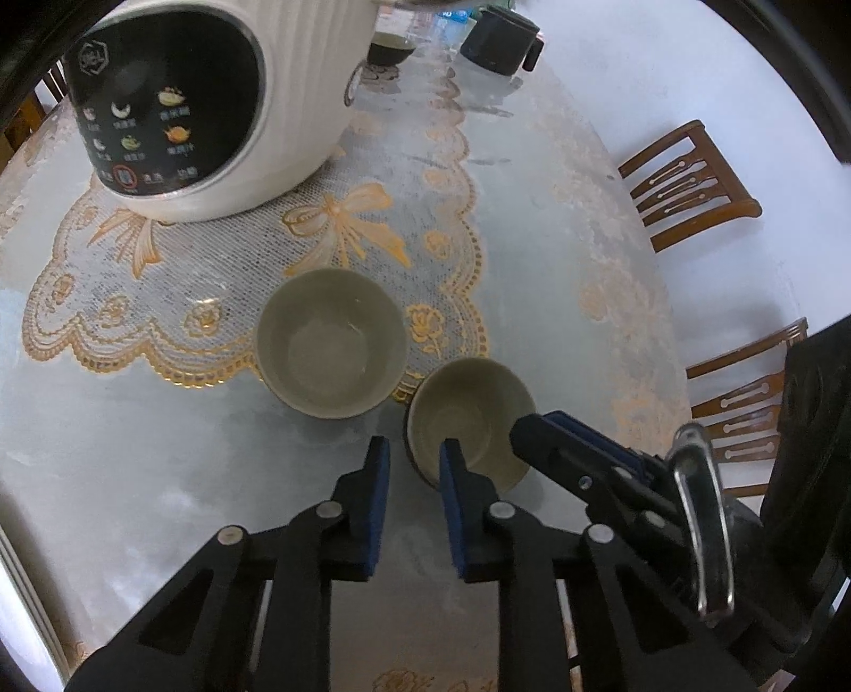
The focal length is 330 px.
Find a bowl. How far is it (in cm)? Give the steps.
Pixel: (332, 337)
Opposite edges: (256, 343), (407, 343)
Apparent size = 407 - 256 = 151 px
True size ~ 5.8 cm
Depth = focal length * true size / apparent size = 330 * 5.8 / 151 = 12.7 cm
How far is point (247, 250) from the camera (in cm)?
14.8
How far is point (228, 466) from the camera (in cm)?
12.1
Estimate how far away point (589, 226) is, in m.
0.252
